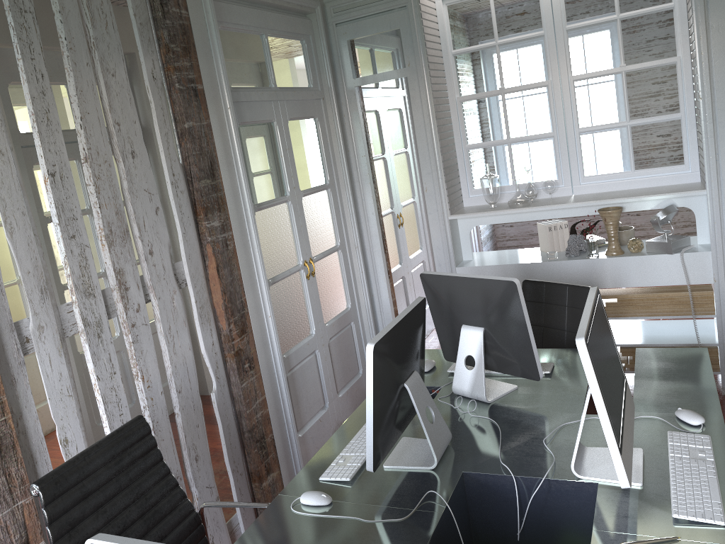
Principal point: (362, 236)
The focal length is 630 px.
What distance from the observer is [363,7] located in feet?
13.2

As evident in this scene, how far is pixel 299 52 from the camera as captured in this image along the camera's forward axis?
3.92 m

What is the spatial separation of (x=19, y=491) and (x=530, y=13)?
144 inches

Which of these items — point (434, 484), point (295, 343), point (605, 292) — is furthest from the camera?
point (605, 292)

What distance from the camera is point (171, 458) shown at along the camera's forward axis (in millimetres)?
2624

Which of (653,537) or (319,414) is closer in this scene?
(653,537)

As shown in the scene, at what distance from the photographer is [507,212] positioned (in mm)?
3933

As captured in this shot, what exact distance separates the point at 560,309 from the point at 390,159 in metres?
2.28

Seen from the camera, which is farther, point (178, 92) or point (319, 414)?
point (319, 414)

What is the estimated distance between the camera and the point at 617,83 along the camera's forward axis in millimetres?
3847

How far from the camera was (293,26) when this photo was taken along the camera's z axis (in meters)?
3.82

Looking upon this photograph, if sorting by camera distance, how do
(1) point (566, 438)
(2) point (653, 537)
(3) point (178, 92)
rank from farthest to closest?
(3) point (178, 92), (1) point (566, 438), (2) point (653, 537)

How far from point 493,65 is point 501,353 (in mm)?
2355

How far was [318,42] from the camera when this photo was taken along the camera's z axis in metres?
4.05

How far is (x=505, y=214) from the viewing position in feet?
13.6

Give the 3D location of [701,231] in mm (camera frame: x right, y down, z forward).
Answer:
(1992, -33, 3679)

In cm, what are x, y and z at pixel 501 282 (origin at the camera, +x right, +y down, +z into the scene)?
(51, 17, 228)

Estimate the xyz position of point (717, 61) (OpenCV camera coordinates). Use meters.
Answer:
(1.87, -0.92, 3.30)

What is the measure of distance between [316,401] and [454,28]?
2.57m

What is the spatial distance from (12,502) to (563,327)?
96.1 inches

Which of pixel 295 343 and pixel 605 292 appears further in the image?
pixel 605 292

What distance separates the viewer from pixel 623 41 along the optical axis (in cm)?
378

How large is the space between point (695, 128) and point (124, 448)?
11.4ft
